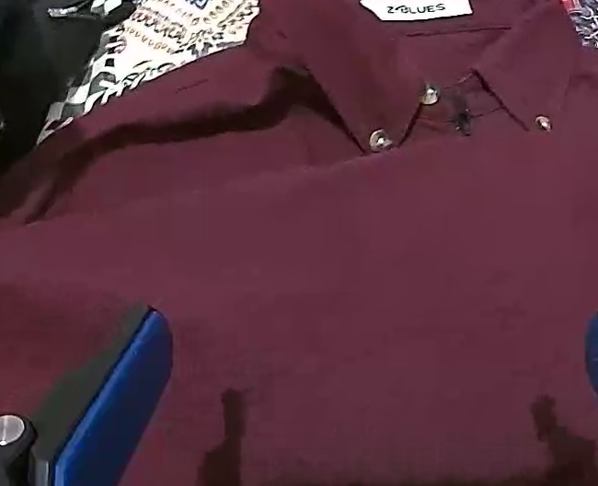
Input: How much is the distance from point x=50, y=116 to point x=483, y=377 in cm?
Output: 26.5
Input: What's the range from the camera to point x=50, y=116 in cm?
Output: 30.0
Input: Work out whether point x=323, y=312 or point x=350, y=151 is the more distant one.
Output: point x=350, y=151
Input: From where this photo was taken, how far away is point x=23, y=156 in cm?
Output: 26.6
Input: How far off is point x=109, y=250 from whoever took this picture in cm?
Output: 23.0
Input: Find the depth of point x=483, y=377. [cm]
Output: 18.3
